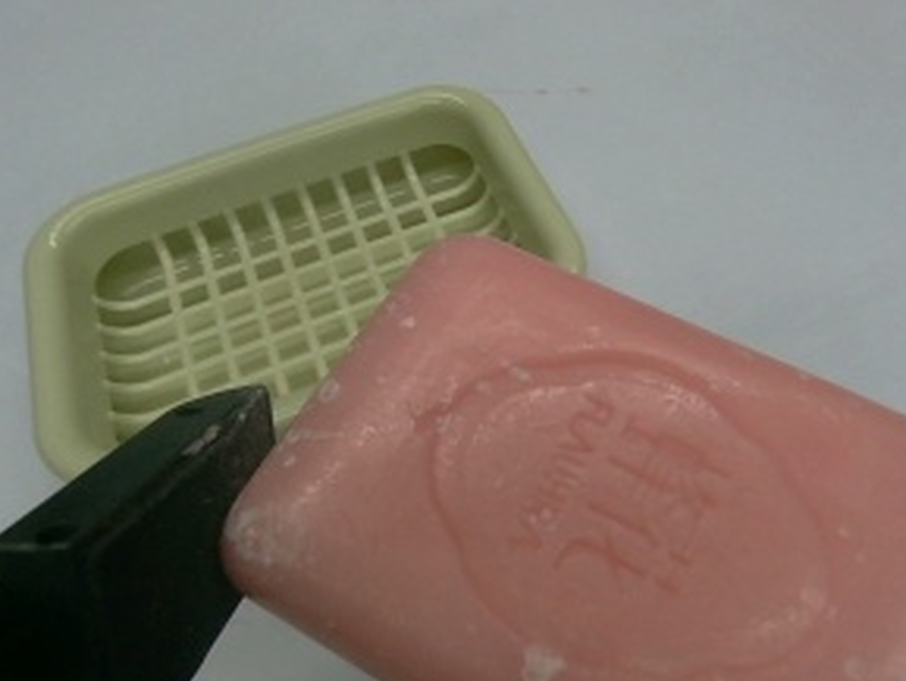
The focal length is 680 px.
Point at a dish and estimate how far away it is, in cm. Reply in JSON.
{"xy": [289, 265], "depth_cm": 17.4}
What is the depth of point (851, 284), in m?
0.184
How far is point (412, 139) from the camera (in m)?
0.184
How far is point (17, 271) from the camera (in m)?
0.199
